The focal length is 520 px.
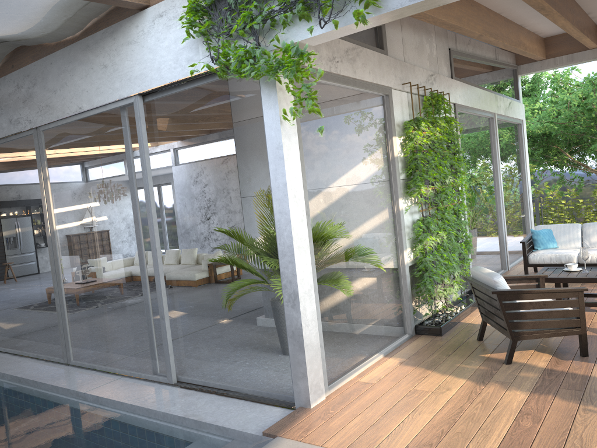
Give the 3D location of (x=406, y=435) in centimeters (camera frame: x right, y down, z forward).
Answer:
(70, 138, 336)

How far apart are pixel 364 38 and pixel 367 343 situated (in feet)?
9.71

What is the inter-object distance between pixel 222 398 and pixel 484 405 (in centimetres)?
212

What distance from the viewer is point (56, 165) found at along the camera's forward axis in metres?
5.67

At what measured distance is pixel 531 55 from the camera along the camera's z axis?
902 cm

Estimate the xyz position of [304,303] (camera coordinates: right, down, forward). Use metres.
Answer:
(0.05, 0.61, 3.95)

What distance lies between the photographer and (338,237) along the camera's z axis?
14.8ft

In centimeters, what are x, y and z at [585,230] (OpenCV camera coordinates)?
(431, 10, 778)

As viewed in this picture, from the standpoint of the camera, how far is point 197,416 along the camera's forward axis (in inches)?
162

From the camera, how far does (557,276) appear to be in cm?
583

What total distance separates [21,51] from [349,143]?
13.0 ft

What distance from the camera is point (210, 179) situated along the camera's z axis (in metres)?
4.45

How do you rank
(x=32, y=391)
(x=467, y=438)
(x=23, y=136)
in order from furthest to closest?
1. (x=23, y=136)
2. (x=32, y=391)
3. (x=467, y=438)

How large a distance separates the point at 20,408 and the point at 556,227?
753 cm

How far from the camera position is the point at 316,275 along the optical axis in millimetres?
4130

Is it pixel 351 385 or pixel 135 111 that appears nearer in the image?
pixel 351 385

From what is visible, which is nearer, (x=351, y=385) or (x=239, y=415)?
(x=239, y=415)

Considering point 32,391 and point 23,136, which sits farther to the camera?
point 23,136

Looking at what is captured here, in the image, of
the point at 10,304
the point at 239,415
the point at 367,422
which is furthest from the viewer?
the point at 10,304

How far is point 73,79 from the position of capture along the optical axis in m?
5.30

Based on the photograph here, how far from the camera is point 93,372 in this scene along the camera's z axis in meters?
5.58

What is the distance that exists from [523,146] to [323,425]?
837 centimetres

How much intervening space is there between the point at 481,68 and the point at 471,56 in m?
0.66
